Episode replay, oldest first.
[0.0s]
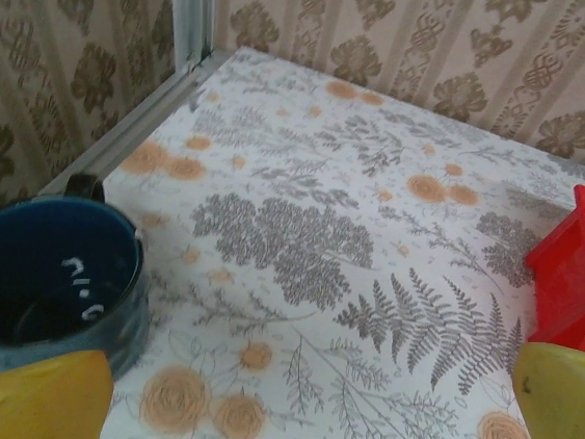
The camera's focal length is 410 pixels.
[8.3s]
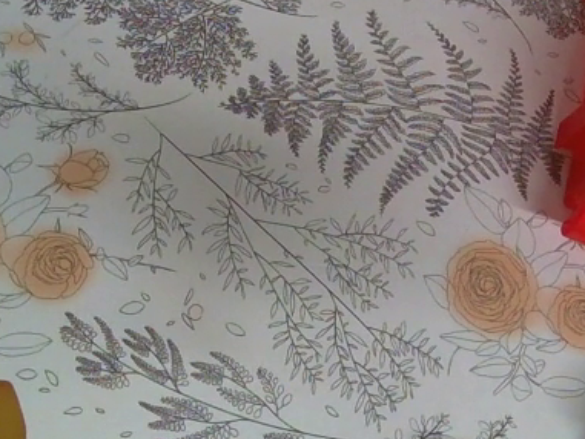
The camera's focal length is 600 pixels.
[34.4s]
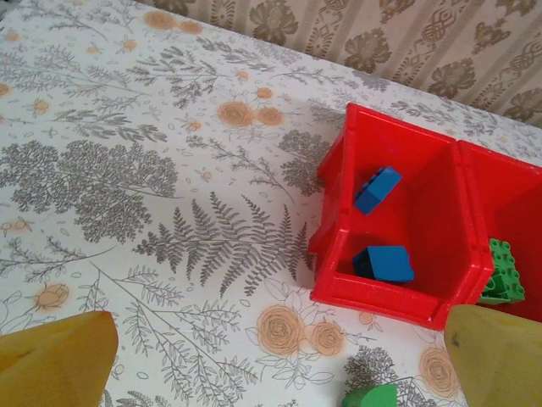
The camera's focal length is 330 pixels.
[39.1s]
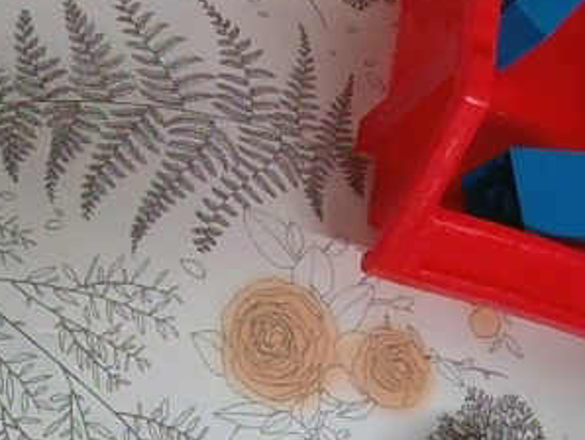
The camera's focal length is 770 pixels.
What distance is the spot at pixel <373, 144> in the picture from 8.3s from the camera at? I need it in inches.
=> 10.4
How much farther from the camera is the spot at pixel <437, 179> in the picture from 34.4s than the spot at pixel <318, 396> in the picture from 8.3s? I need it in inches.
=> 3.9
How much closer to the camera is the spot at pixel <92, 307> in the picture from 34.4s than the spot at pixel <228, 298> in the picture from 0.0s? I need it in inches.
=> 2.1
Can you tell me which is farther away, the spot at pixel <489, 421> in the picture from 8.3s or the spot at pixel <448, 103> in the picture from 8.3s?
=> spot at pixel <448, 103> in the picture from 8.3s
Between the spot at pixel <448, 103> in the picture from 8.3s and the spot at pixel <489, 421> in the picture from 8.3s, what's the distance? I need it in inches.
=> 5.5
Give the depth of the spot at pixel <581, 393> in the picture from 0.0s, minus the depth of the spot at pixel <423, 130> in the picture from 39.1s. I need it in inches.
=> -6.6
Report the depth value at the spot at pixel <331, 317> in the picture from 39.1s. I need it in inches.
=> 10.4
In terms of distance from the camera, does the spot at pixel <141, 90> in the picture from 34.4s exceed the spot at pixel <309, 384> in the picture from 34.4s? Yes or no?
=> yes
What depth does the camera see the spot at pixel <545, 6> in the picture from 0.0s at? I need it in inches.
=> 16.4
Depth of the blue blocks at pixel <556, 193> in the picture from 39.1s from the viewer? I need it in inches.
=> 10.7
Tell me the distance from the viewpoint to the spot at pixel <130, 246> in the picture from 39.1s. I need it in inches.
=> 9.7
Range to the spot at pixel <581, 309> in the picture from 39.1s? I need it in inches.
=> 10.3
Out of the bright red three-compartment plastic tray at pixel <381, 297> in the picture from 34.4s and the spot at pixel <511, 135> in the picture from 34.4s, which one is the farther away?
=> spot at pixel <511, 135> in the picture from 34.4s
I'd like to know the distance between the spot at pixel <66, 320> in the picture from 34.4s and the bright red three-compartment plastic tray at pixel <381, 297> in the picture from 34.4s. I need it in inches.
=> 9.1
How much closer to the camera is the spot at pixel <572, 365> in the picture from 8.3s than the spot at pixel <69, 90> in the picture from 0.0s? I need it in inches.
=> 5.4
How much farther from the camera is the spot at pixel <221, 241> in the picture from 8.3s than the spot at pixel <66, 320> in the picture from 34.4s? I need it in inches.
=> 6.2
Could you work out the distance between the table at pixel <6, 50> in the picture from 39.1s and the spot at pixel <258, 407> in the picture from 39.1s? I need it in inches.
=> 5.6
